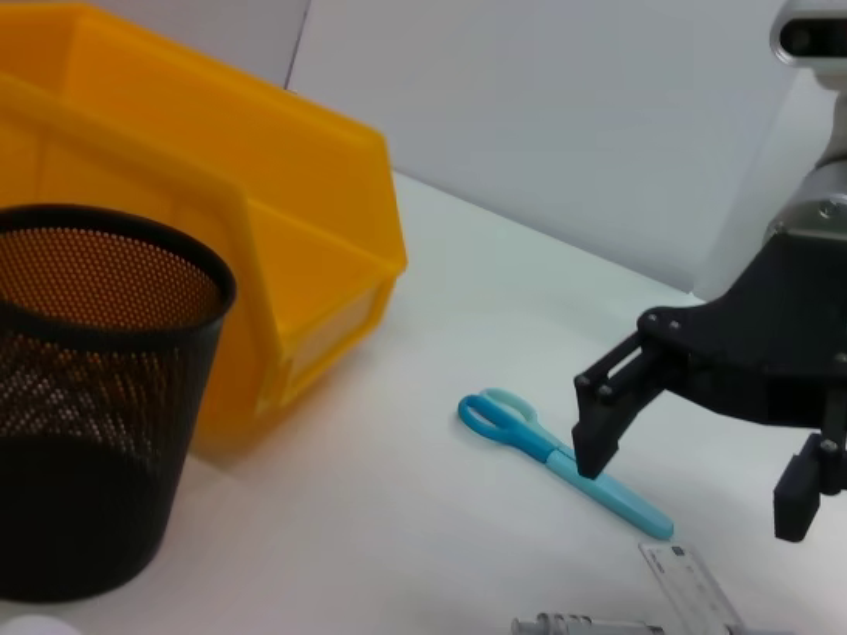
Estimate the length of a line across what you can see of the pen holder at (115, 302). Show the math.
Actual size ~ 12.6 cm
Opposite edges: (117, 212), (117, 584)
Size in the image = 584 - 212 = 372 px
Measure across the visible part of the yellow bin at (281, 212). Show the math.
Actual size ~ 23.4 cm
Opposite edges: (48, 5), (344, 349)
Size in the image = sqrt((344 - 48)**2 + (349 - 5)**2) = 454 px
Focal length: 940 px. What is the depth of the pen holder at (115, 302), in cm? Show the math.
Depth = focal length * actual size / size in the image = 940 * 12.6 / 372 = 31.8 cm
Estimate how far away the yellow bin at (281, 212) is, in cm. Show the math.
Depth = focal length * actual size / size in the image = 940 * 23.4 / 454 = 48.4 cm
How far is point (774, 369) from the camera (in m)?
0.327
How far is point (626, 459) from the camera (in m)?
0.517
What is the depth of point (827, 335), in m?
0.339
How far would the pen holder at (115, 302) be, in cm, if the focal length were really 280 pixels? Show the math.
Depth = focal length * actual size / size in the image = 280 * 12.6 / 372 = 9.5 cm
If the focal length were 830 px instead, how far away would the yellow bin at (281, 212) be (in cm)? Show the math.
Depth = focal length * actual size / size in the image = 830 * 23.4 / 454 = 42.8 cm
